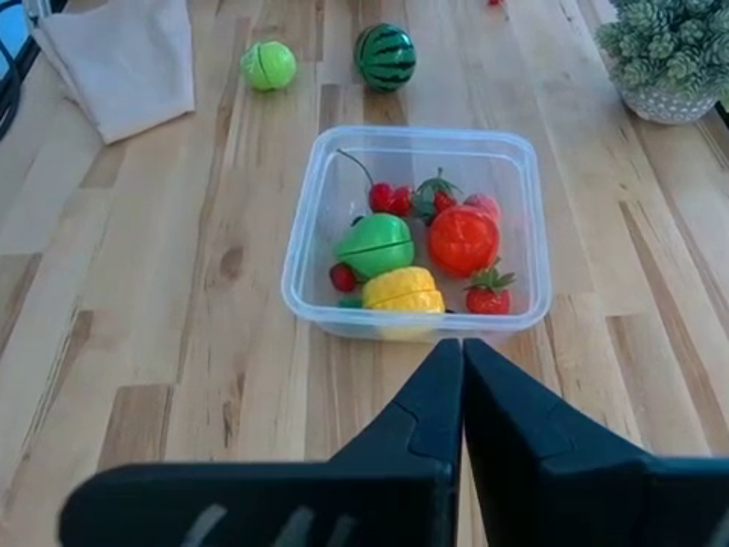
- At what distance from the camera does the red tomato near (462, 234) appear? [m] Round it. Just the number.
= 0.36
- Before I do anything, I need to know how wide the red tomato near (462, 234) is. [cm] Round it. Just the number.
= 5
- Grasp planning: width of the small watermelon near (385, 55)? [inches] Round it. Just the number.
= 2
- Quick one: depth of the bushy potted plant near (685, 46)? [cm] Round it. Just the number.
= 40
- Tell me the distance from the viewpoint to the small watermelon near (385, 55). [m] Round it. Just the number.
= 0.48
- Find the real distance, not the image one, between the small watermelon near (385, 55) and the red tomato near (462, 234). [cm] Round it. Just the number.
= 23
